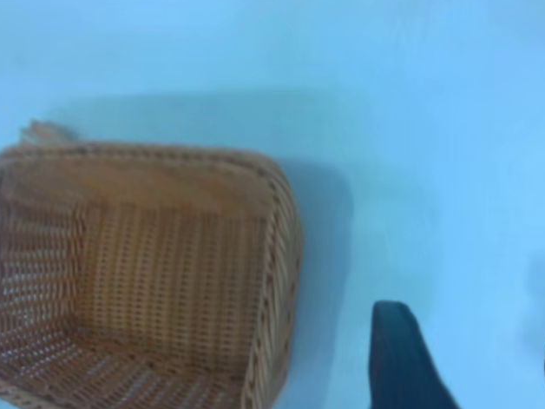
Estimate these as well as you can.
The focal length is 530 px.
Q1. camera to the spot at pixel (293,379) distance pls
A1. It's roughly 408 mm from the lens.

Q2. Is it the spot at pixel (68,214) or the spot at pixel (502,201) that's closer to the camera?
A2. The spot at pixel (502,201) is closest.

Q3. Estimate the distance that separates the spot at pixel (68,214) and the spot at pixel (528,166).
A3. ~393 mm

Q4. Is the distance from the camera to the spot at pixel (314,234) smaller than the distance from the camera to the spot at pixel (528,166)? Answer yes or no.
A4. no

